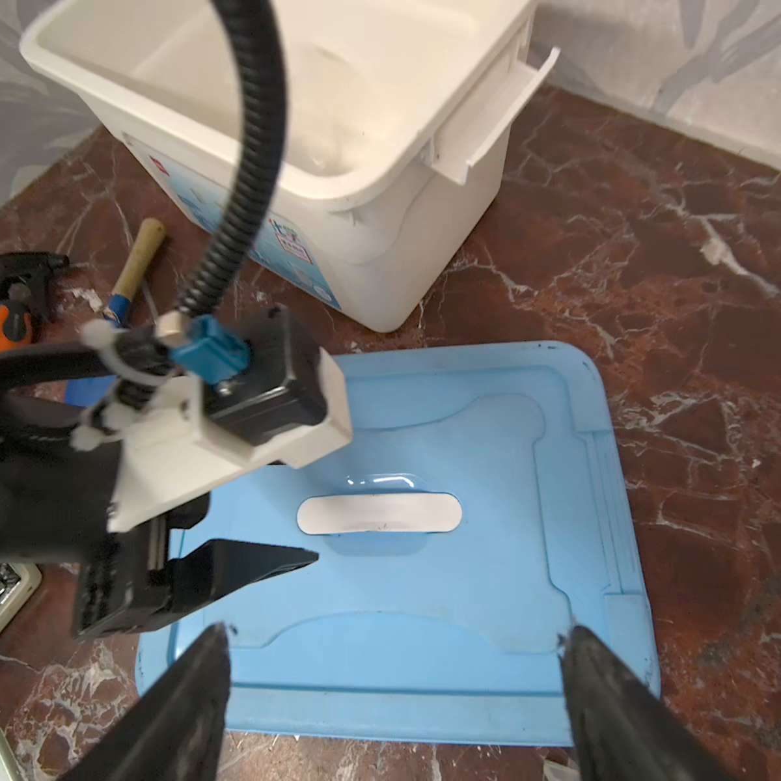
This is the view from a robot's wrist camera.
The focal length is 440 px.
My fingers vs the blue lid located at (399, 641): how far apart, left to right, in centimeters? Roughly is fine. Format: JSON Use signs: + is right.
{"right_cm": 1}
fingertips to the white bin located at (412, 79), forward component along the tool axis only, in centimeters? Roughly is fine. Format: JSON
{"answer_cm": 40}
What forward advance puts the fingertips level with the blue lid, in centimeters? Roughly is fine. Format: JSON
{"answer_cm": 12}
